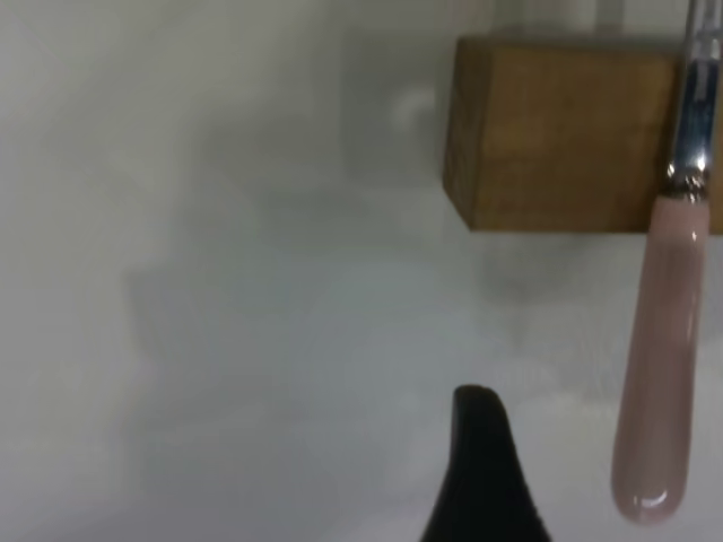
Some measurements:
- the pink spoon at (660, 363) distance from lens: 127 mm.
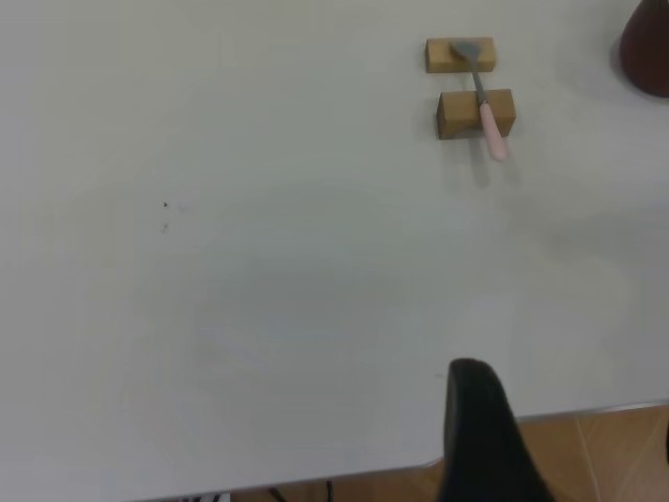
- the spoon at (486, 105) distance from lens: 542 mm.
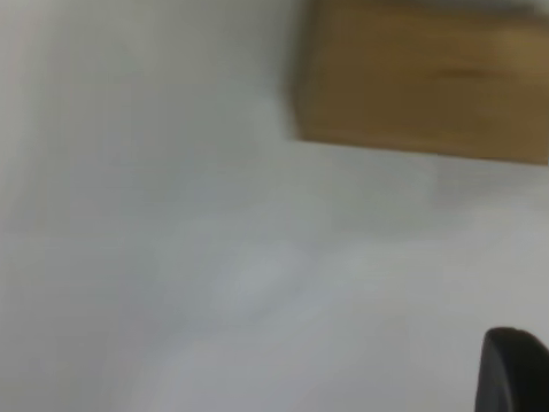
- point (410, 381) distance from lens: 250 mm.
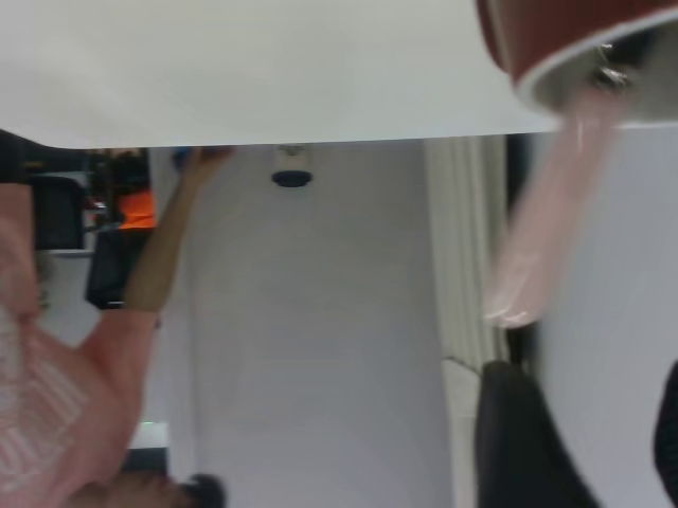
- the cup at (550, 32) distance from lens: 85 mm.
